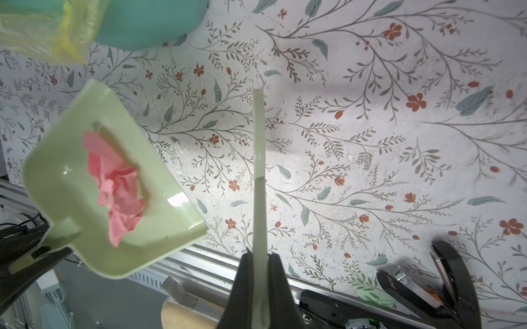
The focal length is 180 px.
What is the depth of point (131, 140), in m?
0.143
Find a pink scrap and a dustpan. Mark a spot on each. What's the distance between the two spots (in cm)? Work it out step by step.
Pink scrap: pixel (116, 177), depth ≈ 14.4 cm
Dustpan: pixel (63, 191), depth ≈ 16.7 cm
Gap across the image ≈ 6.8 cm
Depth gap = 16.7 - 14.4 = 2.3 cm
Straight-line distance = √(gap across the image² + depth gap²) = √(6.8² + 2.3²) = 7.2 cm
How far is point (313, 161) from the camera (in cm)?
24.8
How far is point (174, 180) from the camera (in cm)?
14.6
